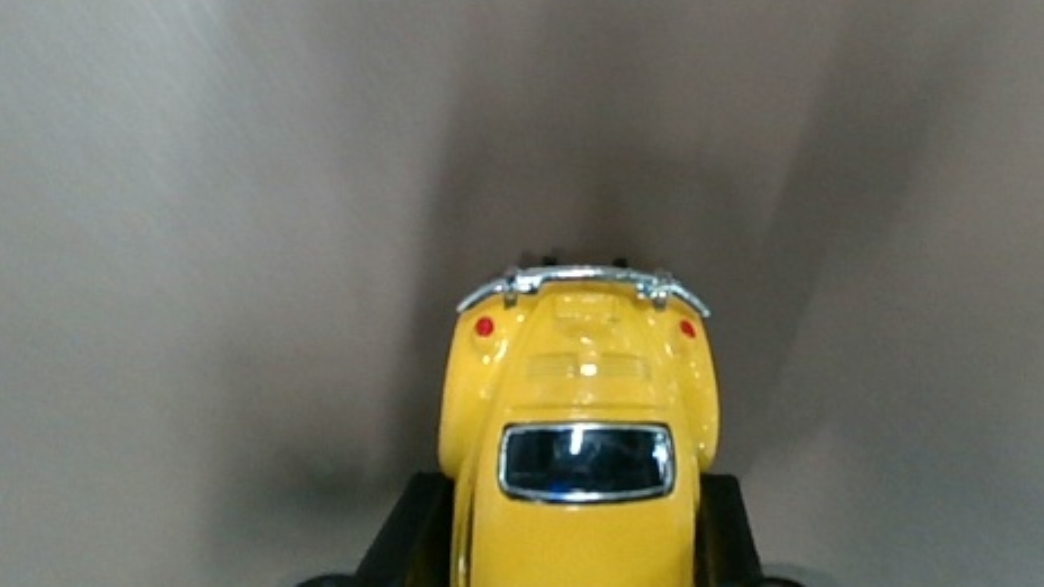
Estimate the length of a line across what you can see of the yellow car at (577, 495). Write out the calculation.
Actual size ~ 3.7 cm
Endpoints: (454, 493), (697, 497)
Size in pixels = sqrt((697 - 454)**2 + (497 - 493)**2) = 243 px
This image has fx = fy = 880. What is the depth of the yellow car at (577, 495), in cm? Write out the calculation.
Depth = focal length * actual size / size in pixels = 880 * 3.7 / 243 = 13.4 cm
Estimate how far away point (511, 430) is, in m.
0.127
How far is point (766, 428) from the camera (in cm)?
17.6
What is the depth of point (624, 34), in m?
0.148
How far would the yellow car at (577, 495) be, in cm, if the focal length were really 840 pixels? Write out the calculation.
Depth = focal length * actual size / size in pixels = 840 * 3.7 / 243 = 12.8 cm
